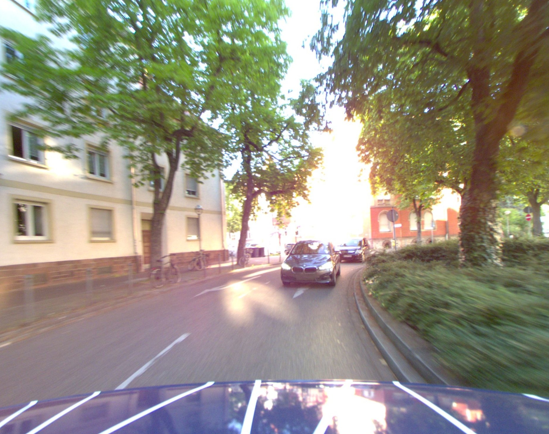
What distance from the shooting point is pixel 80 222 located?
38.2 ft

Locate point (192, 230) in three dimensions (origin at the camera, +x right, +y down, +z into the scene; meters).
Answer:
(-5.86, 1.01, 18.74)

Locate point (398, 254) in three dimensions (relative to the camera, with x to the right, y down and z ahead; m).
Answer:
(5.14, 1.61, 11.43)

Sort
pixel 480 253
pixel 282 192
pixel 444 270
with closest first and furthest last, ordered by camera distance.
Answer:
pixel 480 253, pixel 444 270, pixel 282 192

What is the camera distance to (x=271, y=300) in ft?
24.4

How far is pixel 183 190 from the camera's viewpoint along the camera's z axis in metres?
18.2

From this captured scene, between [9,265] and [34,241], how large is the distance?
4.32ft

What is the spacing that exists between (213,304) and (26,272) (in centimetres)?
777

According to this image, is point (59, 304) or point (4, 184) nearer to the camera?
point (59, 304)

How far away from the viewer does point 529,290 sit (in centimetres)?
426

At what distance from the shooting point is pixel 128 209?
14244 mm

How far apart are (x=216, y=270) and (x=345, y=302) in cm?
1008

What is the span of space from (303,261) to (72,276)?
9901mm

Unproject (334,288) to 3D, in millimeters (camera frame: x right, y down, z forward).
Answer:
(1990, 2436, 8954)

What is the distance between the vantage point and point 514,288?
14.5 feet

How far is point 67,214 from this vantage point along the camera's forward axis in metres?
11.1

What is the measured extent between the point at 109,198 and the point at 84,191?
126cm

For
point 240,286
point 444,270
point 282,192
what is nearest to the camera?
point 444,270

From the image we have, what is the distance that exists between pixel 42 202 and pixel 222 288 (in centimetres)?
800

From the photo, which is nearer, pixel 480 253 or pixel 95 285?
pixel 480 253

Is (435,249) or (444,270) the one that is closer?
(444,270)

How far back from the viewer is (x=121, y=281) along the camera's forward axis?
11948mm

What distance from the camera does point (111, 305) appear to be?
23.7ft
